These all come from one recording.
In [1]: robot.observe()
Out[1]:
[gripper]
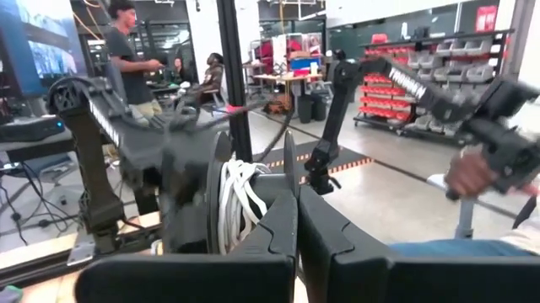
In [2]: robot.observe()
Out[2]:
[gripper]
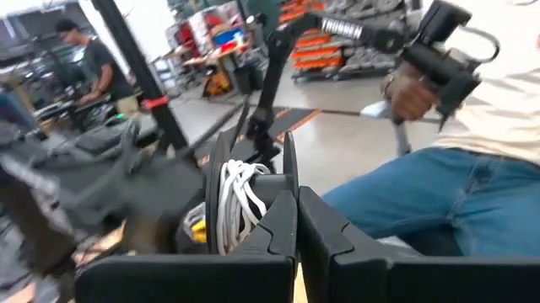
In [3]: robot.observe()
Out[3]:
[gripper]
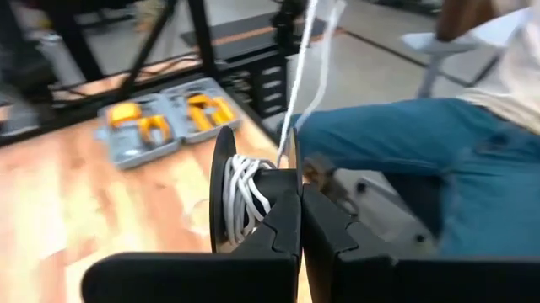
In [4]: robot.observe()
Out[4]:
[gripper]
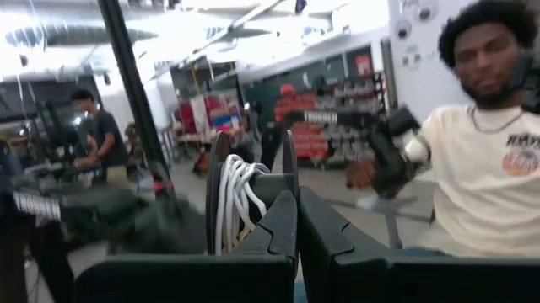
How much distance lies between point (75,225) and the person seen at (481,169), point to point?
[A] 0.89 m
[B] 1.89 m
A
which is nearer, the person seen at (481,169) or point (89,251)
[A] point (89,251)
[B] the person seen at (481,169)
B
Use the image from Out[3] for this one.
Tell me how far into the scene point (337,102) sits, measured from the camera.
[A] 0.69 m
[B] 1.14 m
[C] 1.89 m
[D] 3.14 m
C
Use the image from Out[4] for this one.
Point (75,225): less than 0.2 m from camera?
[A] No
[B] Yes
A
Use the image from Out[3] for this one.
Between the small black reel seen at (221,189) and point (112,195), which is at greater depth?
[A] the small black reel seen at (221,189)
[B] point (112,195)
B
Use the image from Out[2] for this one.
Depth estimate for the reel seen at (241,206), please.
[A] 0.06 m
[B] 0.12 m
B
